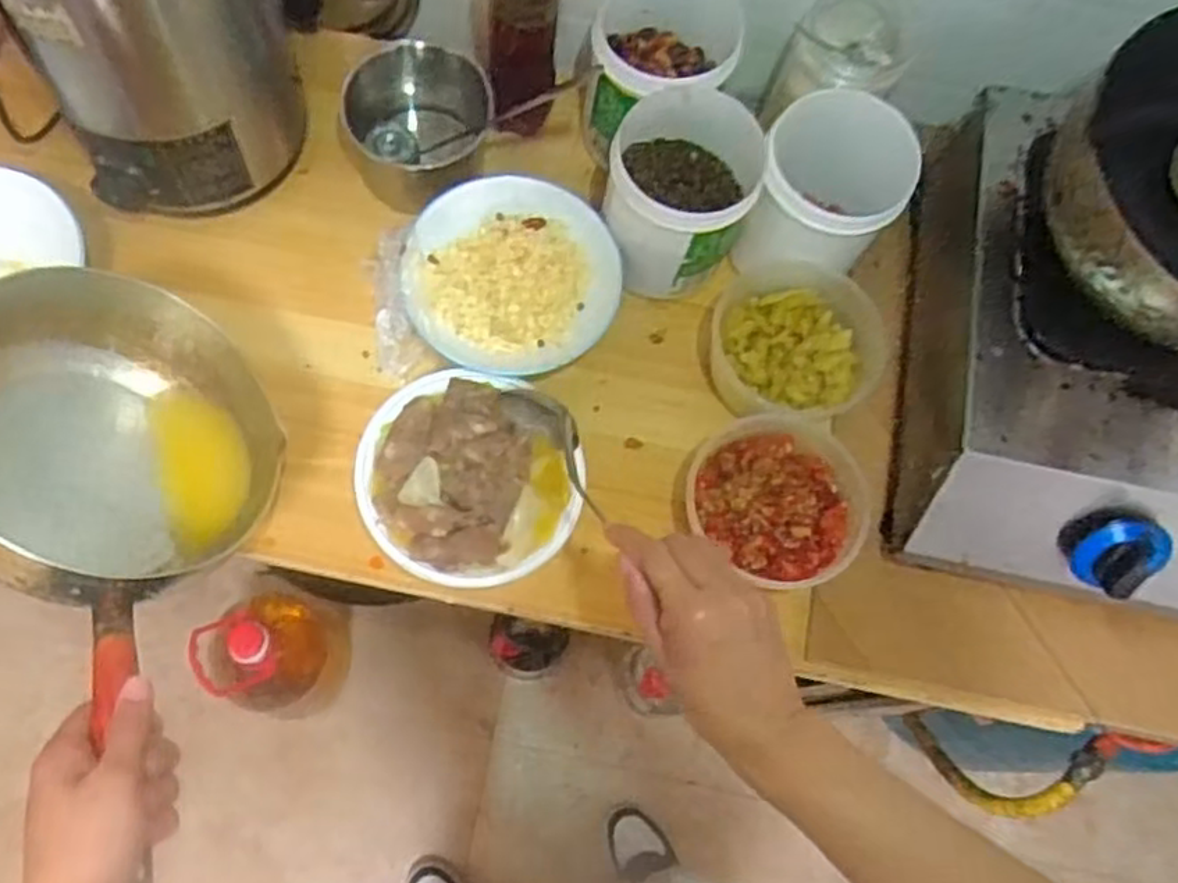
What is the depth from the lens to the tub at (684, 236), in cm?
70.4
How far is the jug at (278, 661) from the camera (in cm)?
122.1
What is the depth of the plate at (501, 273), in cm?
72.0
